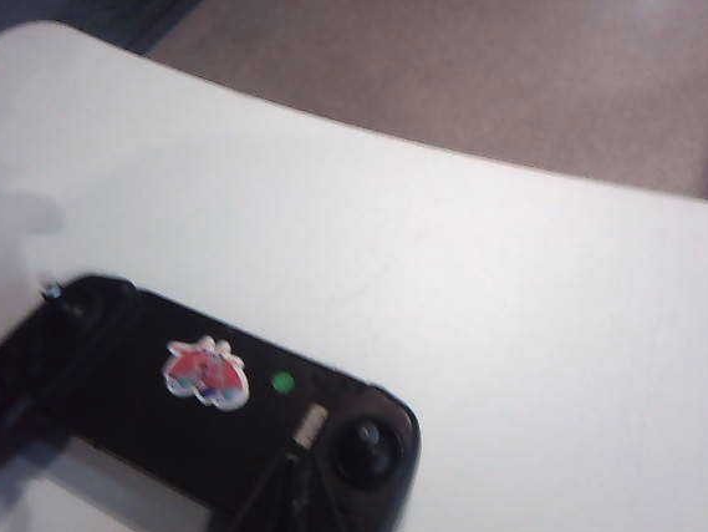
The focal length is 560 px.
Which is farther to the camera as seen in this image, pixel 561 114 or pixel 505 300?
pixel 561 114

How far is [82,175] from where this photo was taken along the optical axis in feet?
1.305

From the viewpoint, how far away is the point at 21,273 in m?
0.355

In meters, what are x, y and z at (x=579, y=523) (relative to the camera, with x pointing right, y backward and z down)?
(0.101, -0.259, 0.116)

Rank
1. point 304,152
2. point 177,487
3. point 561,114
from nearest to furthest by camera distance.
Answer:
point 177,487 < point 304,152 < point 561,114

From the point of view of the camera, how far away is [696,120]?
1.367 metres

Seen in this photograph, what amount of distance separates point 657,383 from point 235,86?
1.488 metres

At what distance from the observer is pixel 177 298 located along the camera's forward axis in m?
0.338

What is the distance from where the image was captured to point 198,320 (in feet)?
0.989

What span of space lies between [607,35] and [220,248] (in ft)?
5.174

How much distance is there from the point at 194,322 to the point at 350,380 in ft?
0.297

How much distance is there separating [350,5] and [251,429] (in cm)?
172.5

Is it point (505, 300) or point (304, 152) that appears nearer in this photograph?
point (505, 300)

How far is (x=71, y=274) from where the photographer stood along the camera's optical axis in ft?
1.156

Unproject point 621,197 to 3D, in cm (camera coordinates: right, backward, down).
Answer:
(16.8, -35.8, -4.3)

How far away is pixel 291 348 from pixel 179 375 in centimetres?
6.3

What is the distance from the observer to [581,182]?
0.366 meters

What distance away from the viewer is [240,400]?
0.272m

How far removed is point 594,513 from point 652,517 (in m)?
0.025

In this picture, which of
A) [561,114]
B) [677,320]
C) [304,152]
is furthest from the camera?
[561,114]

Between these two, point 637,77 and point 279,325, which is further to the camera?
point 637,77

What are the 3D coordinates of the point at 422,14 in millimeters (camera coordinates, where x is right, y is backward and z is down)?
(205, -1692, -754)

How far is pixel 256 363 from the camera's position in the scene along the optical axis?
0.932 ft
